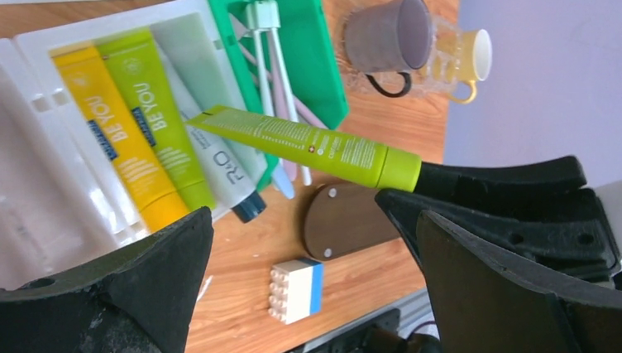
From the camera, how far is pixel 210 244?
14.7cm

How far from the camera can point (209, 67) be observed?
275 millimetres

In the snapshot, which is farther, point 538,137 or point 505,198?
point 538,137

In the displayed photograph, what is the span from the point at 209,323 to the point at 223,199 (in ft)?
0.523

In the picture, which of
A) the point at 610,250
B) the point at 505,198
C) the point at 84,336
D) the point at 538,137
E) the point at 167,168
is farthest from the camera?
the point at 538,137

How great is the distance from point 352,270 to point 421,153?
0.270m

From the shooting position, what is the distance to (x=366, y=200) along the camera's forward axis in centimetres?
51.8

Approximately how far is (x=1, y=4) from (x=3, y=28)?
15 mm

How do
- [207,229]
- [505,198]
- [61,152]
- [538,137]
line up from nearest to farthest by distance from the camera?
[207,229] → [61,152] → [505,198] → [538,137]

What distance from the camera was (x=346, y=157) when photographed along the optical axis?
21.3 cm

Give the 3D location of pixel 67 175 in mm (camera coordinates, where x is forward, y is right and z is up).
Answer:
(207, -141, 1)

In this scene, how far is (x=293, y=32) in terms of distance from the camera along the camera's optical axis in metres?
0.363

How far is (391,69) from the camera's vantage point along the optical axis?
0.461 m

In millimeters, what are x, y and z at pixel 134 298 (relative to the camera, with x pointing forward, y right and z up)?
(85, -42, -29)

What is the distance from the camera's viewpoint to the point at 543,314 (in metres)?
0.067

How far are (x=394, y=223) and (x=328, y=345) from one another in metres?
0.380

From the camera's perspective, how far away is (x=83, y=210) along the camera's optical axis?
0.743ft

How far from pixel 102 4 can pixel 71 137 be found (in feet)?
0.437

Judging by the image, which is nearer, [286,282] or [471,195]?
[471,195]

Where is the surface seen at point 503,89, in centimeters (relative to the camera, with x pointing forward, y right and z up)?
(74.2, 40.6, 18.2)

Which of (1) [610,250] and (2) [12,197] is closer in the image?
(1) [610,250]

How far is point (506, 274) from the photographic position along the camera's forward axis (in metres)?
0.082

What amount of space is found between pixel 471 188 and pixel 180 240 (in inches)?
7.54
